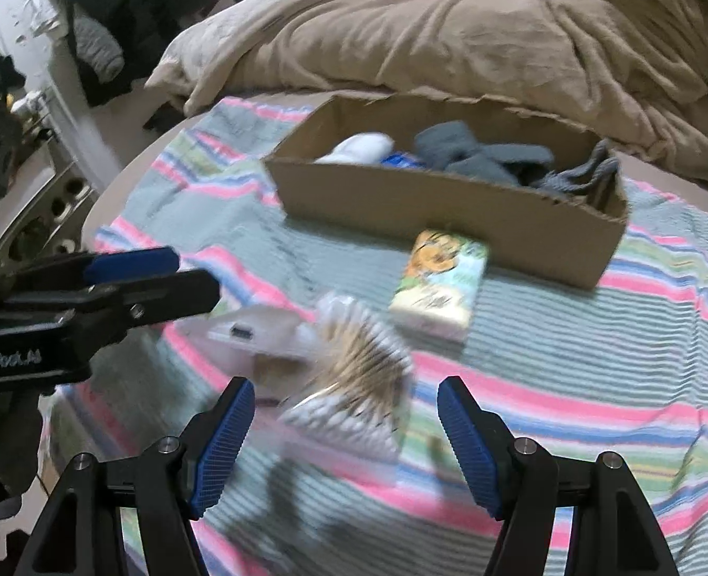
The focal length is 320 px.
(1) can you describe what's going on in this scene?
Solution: a robot's black and blue grippers are reaching over a bed or similar surface covered with a striped cloth. on it are a clear container of cotton swabs, a small box with a cartoon animal picture, and an open cardboard box with some grey and white fabric items inside. a rumpled beige blanket lies behind them.
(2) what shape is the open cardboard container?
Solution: long and rectangular
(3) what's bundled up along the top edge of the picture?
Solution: a crumpled beige blanket
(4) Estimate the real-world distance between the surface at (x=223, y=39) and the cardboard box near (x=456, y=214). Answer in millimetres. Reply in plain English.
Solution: Approximately 660 millimetres.
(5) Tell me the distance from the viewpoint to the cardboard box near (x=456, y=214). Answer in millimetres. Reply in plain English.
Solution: Estimated at 187 millimetres.
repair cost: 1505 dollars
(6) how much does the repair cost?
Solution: the repair costs 1505 dollars.
